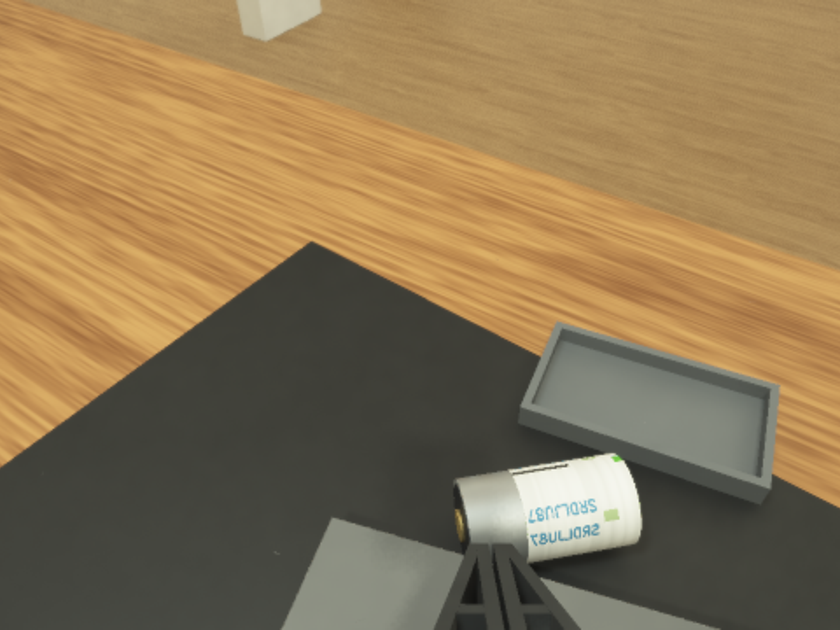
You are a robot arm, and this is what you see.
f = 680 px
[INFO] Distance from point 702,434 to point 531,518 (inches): 3.9
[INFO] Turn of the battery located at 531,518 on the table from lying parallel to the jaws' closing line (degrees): 11
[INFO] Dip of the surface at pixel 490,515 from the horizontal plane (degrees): 21
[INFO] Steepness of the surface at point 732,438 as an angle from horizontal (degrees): 0
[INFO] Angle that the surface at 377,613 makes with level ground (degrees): 0
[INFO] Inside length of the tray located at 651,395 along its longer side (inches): 3.7
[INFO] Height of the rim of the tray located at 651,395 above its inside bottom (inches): 0.3
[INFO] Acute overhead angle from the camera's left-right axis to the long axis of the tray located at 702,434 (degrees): 24
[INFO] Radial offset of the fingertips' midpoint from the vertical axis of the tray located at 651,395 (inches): 6.0
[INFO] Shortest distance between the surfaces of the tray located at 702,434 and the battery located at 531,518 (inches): 0.6
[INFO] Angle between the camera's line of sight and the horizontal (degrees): 45
